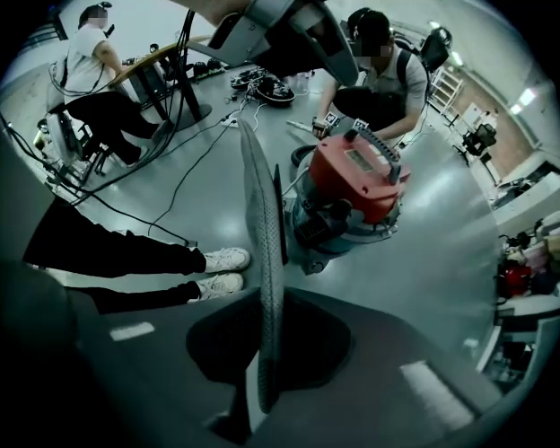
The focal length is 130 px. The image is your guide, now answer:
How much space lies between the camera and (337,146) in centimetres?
22.9

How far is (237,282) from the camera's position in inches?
20.13

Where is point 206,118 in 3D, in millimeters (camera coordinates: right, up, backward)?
(-711, 1030, -1010)

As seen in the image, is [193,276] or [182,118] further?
[182,118]

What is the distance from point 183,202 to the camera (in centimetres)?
69.8

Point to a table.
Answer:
(140,72)

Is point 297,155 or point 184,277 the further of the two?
point 297,155

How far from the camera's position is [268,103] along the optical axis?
1054 mm

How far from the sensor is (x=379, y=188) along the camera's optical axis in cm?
19.9

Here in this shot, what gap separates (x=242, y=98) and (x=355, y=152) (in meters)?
1.651

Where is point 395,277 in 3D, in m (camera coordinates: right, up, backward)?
(0.645, -0.304, -0.597)

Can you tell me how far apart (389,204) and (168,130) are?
178.0cm

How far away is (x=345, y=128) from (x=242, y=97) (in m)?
1.176

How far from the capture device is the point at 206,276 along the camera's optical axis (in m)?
0.570

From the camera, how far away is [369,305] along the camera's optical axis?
0.554m

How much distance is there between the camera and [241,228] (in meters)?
0.660

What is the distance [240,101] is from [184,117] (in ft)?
2.059

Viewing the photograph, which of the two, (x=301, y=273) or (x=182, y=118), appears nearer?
(x=301, y=273)
